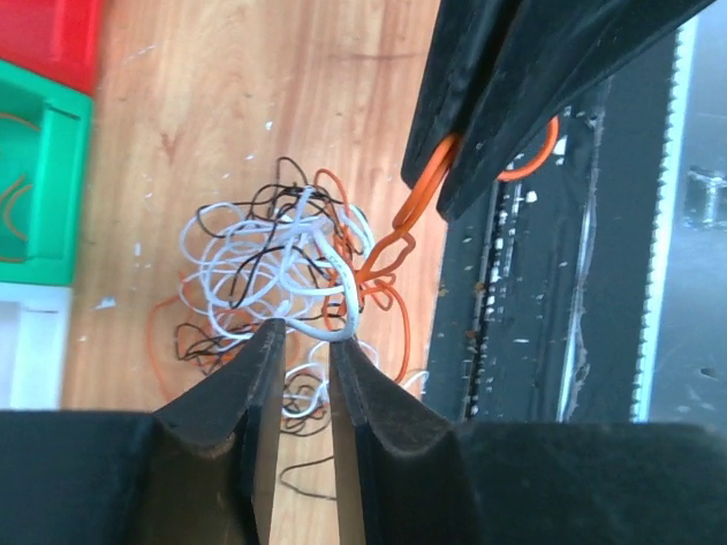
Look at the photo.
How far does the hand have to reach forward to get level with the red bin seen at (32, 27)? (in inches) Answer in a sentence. The approach-axis offset between the TCP and the red bin seen at (32, 27) is 10.4 inches.
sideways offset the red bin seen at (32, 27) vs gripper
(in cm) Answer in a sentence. The lateral move that lines the hand up with the red bin seen at (32, 27) is 19.5 centimeters left.
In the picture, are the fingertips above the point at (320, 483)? Yes.
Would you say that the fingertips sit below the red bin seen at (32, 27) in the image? Yes.
